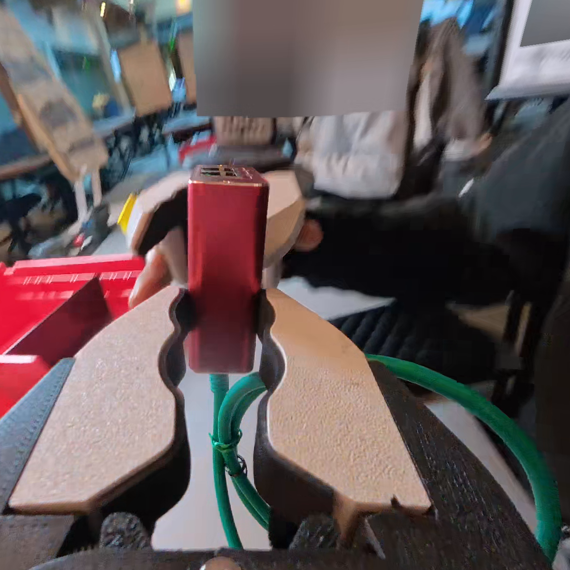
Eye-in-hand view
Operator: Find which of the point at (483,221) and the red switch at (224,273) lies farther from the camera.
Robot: point at (483,221)
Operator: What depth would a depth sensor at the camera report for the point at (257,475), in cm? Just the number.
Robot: 7.6
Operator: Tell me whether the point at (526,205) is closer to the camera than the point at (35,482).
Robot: No.
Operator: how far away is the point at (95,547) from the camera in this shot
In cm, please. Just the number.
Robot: 5.7
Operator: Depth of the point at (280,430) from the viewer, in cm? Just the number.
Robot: 7.4
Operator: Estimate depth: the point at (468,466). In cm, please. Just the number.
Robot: 7.3
